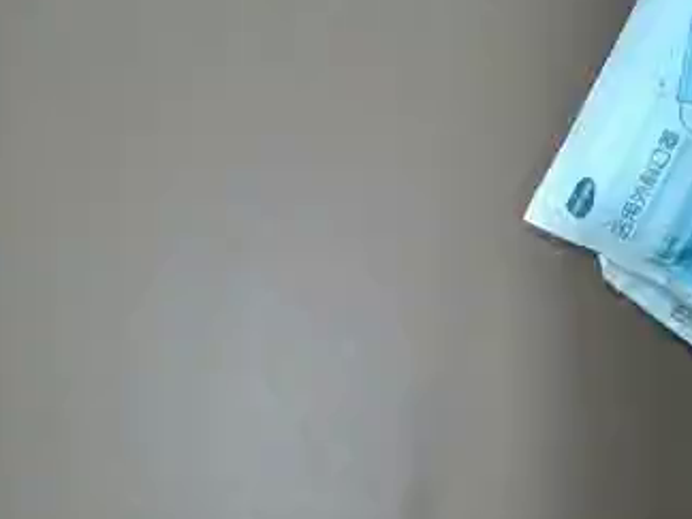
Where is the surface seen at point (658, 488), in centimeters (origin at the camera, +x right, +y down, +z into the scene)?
(22.5, 16.4, 56.4)

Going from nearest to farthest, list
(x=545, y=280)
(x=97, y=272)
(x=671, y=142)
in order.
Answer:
(x=671, y=142) < (x=545, y=280) < (x=97, y=272)

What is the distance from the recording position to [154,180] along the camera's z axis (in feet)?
1.963

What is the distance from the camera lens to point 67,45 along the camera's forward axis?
0.601 metres

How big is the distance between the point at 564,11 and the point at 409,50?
0.349 feet

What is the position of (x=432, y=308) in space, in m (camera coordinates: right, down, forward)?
(0.061, 0.035, 0.578)

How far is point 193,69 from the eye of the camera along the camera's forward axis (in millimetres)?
591

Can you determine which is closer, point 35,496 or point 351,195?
point 351,195

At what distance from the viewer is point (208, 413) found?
0.602 m

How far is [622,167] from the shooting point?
1.775 ft

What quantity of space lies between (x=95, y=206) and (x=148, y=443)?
0.172 m

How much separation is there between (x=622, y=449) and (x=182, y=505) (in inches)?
12.73

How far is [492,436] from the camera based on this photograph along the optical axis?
578mm

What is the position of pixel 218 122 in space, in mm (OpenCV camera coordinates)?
(-85, -92, 591)

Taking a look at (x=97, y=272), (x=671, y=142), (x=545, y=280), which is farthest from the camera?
(x=97, y=272)

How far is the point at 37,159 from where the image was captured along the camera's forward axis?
608 millimetres

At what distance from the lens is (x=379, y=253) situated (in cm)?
58.1

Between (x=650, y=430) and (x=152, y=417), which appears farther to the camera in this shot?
(x=152, y=417)

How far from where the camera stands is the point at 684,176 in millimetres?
528

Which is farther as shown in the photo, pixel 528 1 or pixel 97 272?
pixel 97 272

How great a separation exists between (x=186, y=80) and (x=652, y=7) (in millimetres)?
314

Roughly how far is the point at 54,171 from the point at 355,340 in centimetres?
23.9

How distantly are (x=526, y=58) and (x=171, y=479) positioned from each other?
388 millimetres
